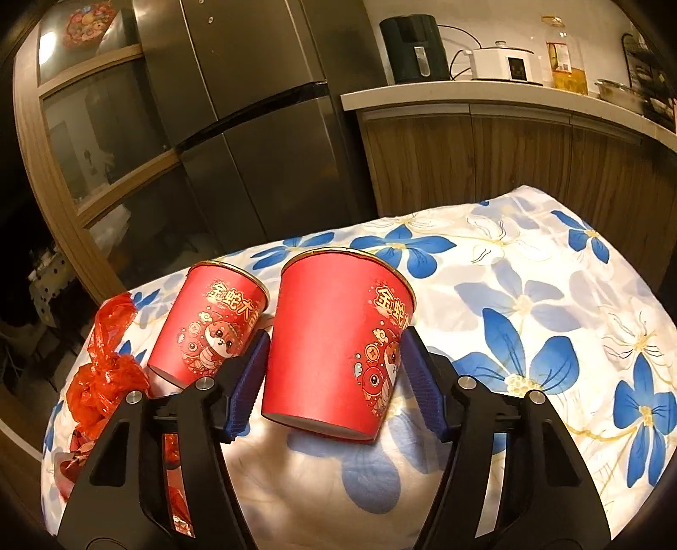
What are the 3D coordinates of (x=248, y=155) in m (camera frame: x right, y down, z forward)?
(-0.271, -0.354, 0.712)

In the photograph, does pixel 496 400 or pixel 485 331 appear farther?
pixel 485 331

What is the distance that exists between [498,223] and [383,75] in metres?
1.010

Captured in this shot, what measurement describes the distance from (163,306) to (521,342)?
34.7 centimetres

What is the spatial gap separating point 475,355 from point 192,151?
1.053m

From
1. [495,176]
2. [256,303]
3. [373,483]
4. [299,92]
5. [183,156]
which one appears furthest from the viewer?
[183,156]

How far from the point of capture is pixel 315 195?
2.360 feet

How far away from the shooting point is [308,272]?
125 millimetres

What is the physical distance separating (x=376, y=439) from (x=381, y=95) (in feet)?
2.307

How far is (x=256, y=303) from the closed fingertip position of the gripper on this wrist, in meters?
0.068

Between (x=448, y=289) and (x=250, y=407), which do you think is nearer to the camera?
(x=250, y=407)

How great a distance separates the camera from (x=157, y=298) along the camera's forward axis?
0.280 m

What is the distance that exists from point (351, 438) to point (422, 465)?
1.49 inches

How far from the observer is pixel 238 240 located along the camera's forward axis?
3.348 ft

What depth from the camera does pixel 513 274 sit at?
0.591 ft

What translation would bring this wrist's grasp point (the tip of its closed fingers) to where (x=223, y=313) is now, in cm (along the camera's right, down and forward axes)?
(-7.0, -0.9, 1.8)

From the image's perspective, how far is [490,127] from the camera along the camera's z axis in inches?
19.54

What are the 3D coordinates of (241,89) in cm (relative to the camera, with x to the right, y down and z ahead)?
(-26.4, -50.3, 55.8)

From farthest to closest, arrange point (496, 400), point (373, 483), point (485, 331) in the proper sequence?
point (485, 331) > point (373, 483) > point (496, 400)

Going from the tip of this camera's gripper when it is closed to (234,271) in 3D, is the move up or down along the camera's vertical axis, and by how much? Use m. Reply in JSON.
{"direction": "up", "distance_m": 0.035}

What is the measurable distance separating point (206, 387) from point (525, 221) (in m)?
0.336

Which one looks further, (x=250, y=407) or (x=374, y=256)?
(x=374, y=256)

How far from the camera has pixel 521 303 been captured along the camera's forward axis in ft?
0.498

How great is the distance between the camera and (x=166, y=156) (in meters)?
0.847

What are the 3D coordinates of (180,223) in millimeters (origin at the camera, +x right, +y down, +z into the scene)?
(-722, -215, 1029)

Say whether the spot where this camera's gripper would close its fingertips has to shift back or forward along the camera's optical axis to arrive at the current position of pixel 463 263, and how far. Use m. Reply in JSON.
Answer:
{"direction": "forward", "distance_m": 0.075}

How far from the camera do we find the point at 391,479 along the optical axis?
0.293ft
